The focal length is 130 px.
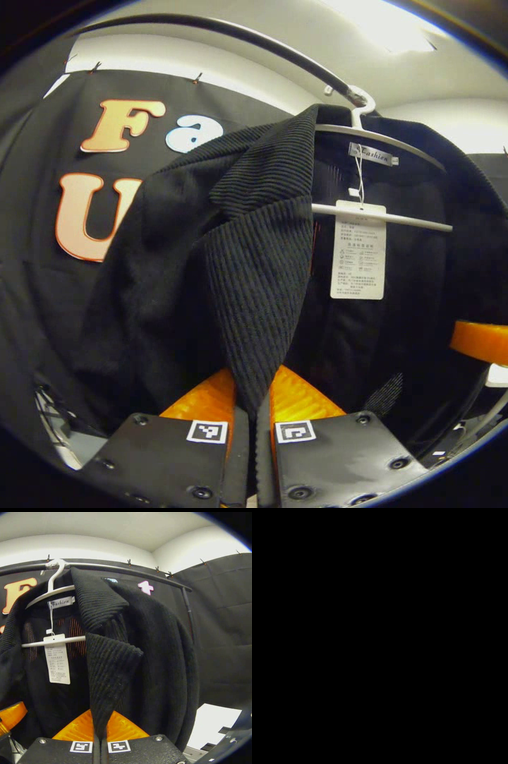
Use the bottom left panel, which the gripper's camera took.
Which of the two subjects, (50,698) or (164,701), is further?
(50,698)

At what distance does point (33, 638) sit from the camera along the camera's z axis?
207 millimetres

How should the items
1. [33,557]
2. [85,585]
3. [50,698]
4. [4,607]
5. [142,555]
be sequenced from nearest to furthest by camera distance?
1. [85,585]
2. [50,698]
3. [4,607]
4. [33,557]
5. [142,555]

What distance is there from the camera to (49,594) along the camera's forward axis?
198mm

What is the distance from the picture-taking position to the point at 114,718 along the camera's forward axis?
9.8 centimetres

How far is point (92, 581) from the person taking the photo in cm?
14.6

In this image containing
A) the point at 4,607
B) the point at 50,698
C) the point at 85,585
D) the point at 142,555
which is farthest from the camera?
the point at 142,555

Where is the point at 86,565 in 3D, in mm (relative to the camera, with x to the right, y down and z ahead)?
(-80, -196, 248)

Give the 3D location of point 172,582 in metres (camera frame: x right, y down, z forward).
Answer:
(0.167, -0.210, 0.383)

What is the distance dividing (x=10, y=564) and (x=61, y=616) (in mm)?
1351

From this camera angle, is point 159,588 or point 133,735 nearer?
point 133,735

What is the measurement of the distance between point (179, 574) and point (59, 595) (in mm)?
1805

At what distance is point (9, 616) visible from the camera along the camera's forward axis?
0.562 feet

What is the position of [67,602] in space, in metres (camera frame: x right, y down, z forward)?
(-0.099, -0.072, 0.203)

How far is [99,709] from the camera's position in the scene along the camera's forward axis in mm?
88

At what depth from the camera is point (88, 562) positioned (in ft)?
3.73

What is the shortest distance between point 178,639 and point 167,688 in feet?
0.22

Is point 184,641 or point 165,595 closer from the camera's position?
point 184,641

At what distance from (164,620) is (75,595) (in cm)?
15.2

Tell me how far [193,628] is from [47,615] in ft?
1.41

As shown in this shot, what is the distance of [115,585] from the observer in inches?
6.67

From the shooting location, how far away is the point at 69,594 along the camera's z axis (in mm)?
200

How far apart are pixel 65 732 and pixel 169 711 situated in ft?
0.41
